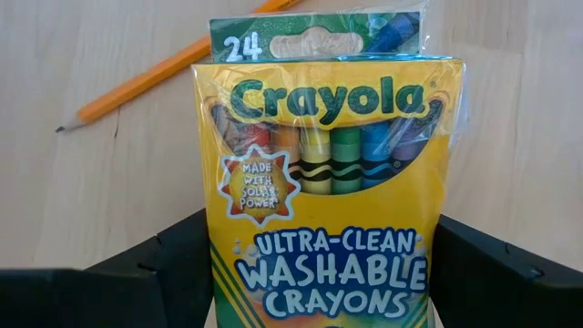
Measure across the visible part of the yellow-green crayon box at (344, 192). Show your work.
True span ≈ 6.5 cm
Opposite edges: (205, 194), (444, 191)
Span in pixels = √((444 − 205)² + (194 − 191)²) = 239 px
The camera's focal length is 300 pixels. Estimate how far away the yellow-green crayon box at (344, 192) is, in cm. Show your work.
Depth = focal length × true span / span in pixels = 300 × 6.5 / 239 = 8.2 cm
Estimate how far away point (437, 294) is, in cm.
8.6
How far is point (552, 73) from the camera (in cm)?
15.9
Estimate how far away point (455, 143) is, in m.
0.153
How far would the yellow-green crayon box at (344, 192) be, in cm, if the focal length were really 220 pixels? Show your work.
Depth = focal length × true span / span in pixels = 220 × 6.5 / 239 = 6.0 cm
